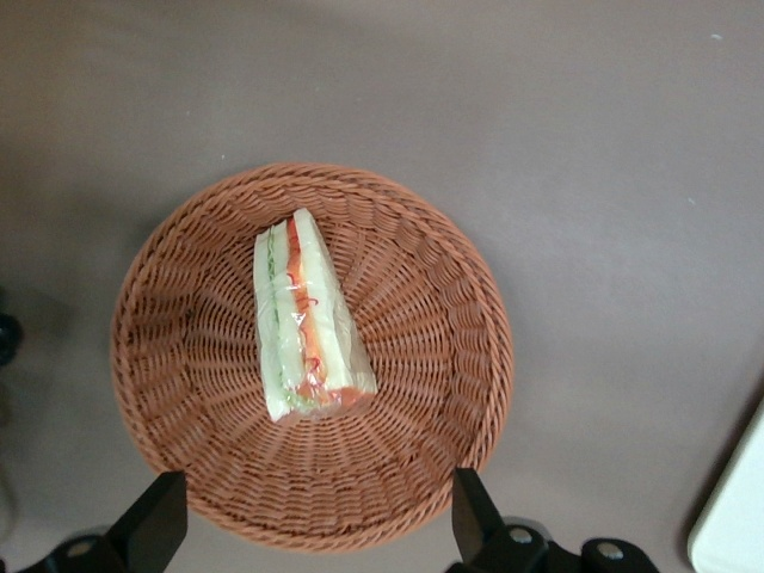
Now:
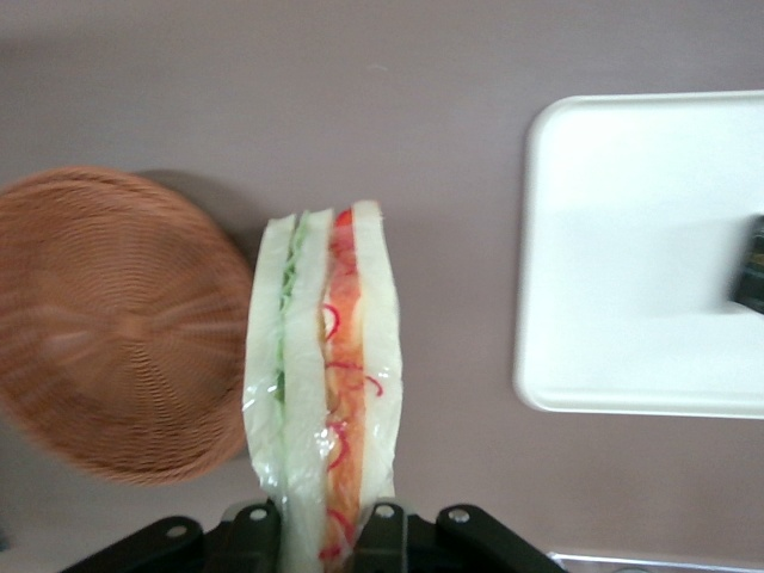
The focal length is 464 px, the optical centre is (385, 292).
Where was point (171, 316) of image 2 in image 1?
[371, 359]
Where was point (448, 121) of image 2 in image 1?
[738, 274]
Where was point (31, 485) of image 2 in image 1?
[76, 483]
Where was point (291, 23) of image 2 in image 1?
[637, 125]
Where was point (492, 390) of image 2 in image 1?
[659, 542]
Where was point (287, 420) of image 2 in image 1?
moved
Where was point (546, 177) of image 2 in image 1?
out of view
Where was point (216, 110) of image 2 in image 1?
[521, 171]
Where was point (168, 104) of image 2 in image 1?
[474, 144]
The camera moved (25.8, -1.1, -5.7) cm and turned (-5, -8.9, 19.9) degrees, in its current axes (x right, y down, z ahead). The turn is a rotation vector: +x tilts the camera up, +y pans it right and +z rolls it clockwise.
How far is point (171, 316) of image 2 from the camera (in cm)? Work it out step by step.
Same point in image 1: (371, 359)
Lens distortion: small
With the camera's turn undone = (371, 359) rotated by (5, 8.9, -19.9) degrees = (459, 308)
Parallax in x = 459 − 171 = 288 px
Pixels from centre = 459 − 385 = 74 px
Depth = (focal length × move right − pixels from centre × move ahead) ÷ parallax = (464 × 25.8 − 74 × (-5.7)) ÷ 288 = (11971.2 − (-421.8)) ÷ 288 = 12393 ÷ 288 = 43.0 cm
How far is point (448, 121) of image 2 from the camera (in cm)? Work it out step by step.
Same point in image 1: (738, 274)
Lens distortion: small
With the camera's turn undone = (738, 274) rotated by (5, 8.9, -19.9) degrees = (835, 75)
Parallax in x = 835 − 448 = 387 px
Pixels from centre = 835 − 385 = 450 px
Depth = (focal length × move right − pixels from centre × move ahead) ÷ parallax = (464 × 25.8 − 450 × (-5.7)) ÷ 387 = (11971.2 − (-2565)) ÷ 387 = 14536.2 ÷ 387 = 37.6 cm
